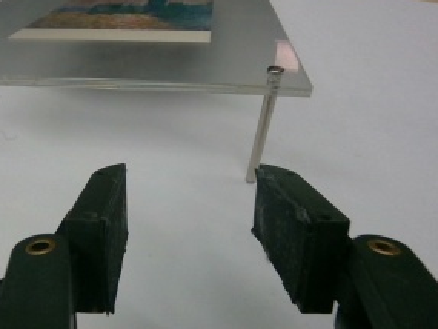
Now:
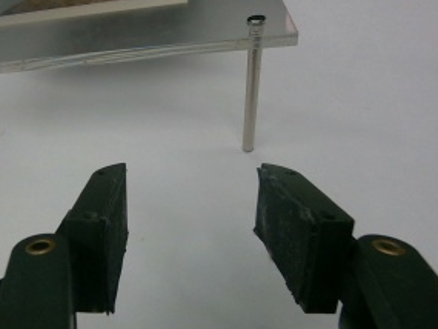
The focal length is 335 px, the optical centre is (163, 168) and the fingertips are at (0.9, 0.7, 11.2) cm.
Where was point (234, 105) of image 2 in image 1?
[241, 140]
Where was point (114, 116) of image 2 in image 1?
[121, 134]
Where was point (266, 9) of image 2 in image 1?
[281, 61]
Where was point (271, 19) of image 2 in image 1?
[287, 71]
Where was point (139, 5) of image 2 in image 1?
[163, 38]
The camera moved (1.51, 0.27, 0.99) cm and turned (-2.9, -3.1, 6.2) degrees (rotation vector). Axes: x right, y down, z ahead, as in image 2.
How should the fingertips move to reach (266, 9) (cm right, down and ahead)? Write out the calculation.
Match in image 1: (281, 61)
Lens distortion: small
Corrected for the turn = (281, 61) rotated by (2.9, 3.1, -6.2) degrees = (290, 26)
Parallax in x = 290 − 266 = 24 px
Pixels from centre = 290 − 163 = 127 px
Depth = (focal length × move right − pixels from centre × move ahead) ÷ parallax = (335 × 1.51 − 127 × 0.99) ÷ 24 = (505.85 − 125.73) ÷ 24 = 380.12 ÷ 24 = 15.8 cm
Right of the camera = (x − centre x) × depth ÷ focal length = (266 − 163) × 15.8 ÷ 335 = 4.9 cm
Down from the camera = (y − centre y) × depth ÷ focal length = (9 − 168) × 15.8 ÷ 335 = -7.5 cm
From the fingertips = (right, down, depth) − fingertips = (4.9, -7.5, 15.8) − (0.9, 0.7, 11.2) = (4.0, -8.2, 4.6) cm
Is that point where the fingertips would close? no
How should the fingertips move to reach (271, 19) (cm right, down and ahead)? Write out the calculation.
Match in image 1: (287, 71)
Lens distortion: small
Corrected for the turn = (287, 71) rotated by (2.9, 3.1, -6.2) degrees = (298, 36)
Parallax in x = 298 − 271 = 27 px
Pixels from centre = 298 − 163 = 135 px
Depth = (focal length × move right − pixels from centre × move ahead) ÷ parallax = (335 × 1.51 − 135 × 0.99) ÷ 27 = (505.85 − 133.65) ÷ 27 = 372.2 ÷ 27 = 13.8 cm
Right of the camera = (x − centre x) × depth ÷ focal length = (271 − 163) × 13.8 ÷ 335 = 4.4 cm
Down from the camera = (y − centre y) × depth ÷ focal length = (19 − 168) × 13.8 ÷ 335 = -6.1 cm
From the fingertips = (right, down, depth) − fingertips = (4.4, -6.1, 13.8) − (0.9, 0.7, 11.2) = (3.5, -6.8, 2.6) cm
Is that point where the fingertips would close? no
